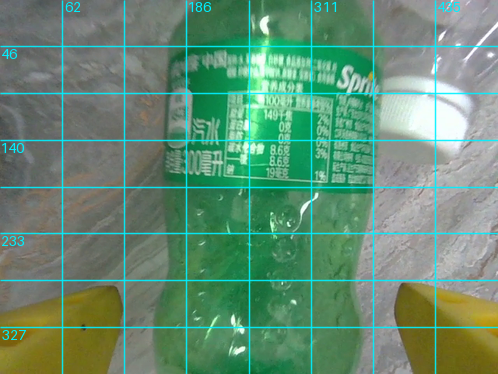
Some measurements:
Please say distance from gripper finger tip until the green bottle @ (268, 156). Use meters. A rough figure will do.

Roughly 0.05 meters.

